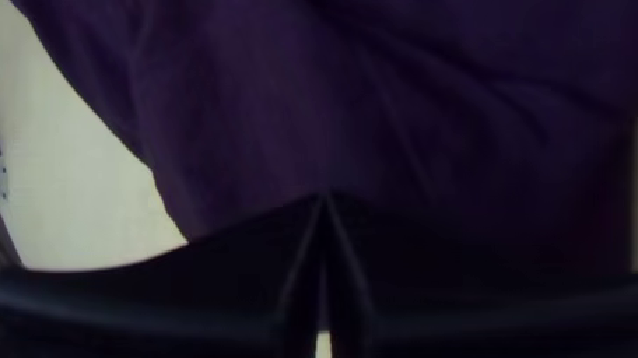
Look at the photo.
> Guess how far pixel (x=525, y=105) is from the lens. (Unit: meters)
0.13 meters.
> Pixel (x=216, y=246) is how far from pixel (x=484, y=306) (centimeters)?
4 centimeters.
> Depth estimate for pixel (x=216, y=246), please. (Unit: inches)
3 inches.
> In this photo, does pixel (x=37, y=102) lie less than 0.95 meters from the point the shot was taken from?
Yes.
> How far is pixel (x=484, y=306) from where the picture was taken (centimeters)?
4 centimeters.
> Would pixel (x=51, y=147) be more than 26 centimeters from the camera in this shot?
Yes.
